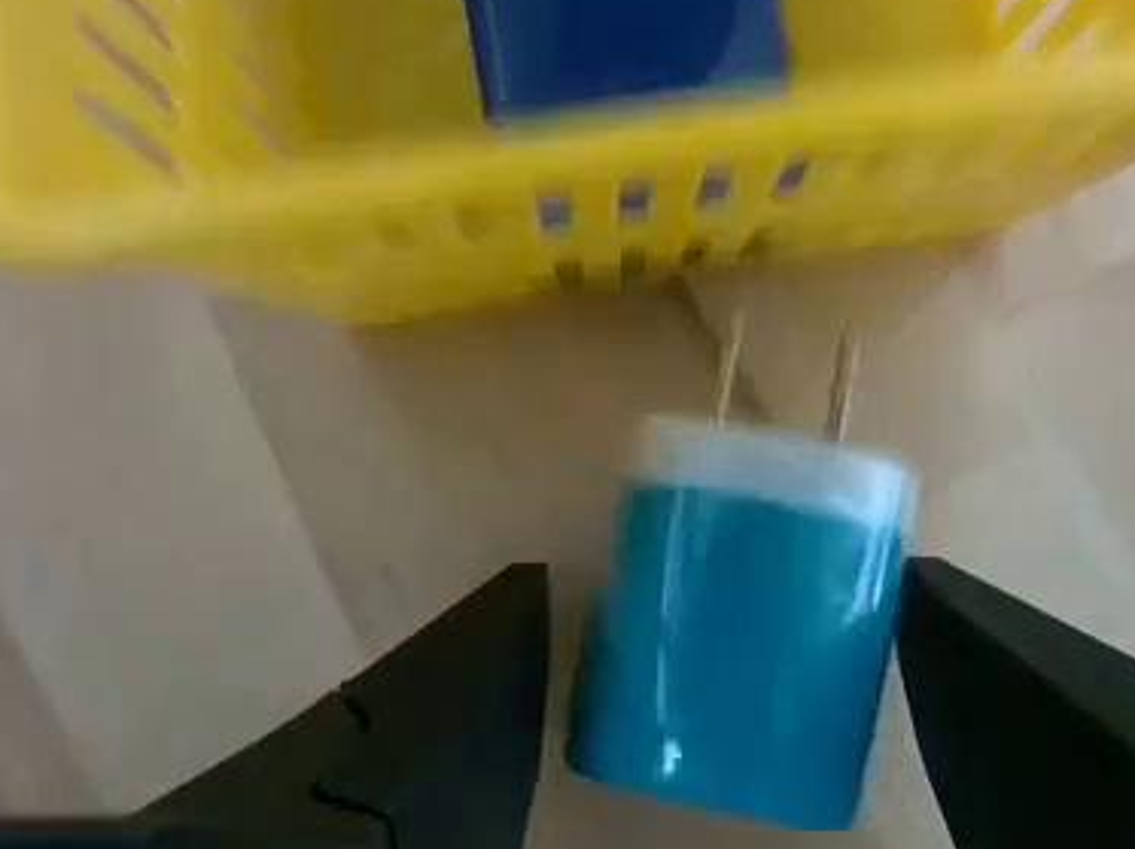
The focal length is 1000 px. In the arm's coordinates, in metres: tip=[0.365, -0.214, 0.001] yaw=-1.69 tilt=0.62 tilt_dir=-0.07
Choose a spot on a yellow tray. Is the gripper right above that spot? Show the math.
Yellow tray: pixel (202, 101)
Where the gripper would land: (749, 613)
Offset right in the image ≈ -0.057 m
Offset up in the image ≈ 0.051 m
Image right, in the arm's axes = (cos(yaw), sin(yaw)) = (cos(-1.69), sin(-1.69)) = (-0.119, -0.993)
Image up, in the arm's axes = (-sin(yaw), cos(yaw)) = (0.993, -0.119)
Move = offset right · image right + offset up · image up = -0.057 · (-0.119, -0.993) + 0.051 · (0.993, -0.119) = (0.057, 0.051) m
New position = tip + move = (0.365, -0.214) + (0.057, 0.051) = (0.422, -0.163) m
Length of the move = √(0.057² + 0.051²) = 0.076 m
Lined up (within 0.02 m)? 0.076 ≥ 0.02, so no
